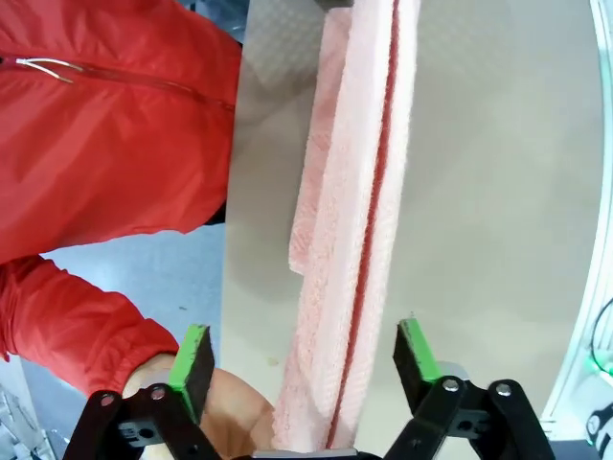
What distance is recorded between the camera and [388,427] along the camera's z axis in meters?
0.535

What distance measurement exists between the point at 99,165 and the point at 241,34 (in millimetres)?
1360

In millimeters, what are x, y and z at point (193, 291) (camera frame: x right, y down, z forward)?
(-552, 278, 1637)

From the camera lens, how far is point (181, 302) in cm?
166.7

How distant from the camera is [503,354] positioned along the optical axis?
47.0 centimetres

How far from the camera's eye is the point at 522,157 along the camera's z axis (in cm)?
43.0

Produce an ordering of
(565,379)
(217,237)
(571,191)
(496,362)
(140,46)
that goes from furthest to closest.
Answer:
1. (217,237)
2. (565,379)
3. (496,362)
4. (571,191)
5. (140,46)

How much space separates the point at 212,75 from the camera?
1.510 ft

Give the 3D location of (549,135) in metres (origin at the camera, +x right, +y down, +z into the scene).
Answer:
(0.362, -0.148, 0.413)

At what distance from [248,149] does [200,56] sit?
0.559ft

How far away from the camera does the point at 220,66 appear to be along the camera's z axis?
0.484 meters

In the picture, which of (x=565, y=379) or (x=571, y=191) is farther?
(x=565, y=379)

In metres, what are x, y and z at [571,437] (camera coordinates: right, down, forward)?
(0.636, 0.484, 0.547)

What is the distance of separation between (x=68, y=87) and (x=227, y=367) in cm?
52.3

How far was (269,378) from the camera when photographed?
0.580m

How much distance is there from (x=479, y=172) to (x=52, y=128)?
52.5cm

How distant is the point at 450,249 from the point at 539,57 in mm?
341

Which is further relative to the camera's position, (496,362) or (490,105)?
(496,362)

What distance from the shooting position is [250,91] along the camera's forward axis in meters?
0.527

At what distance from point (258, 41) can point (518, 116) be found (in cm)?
42.9

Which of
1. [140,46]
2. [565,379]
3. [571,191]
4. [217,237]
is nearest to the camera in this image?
[140,46]

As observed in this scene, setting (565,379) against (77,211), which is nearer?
(77,211)

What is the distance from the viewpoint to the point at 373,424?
0.541 meters
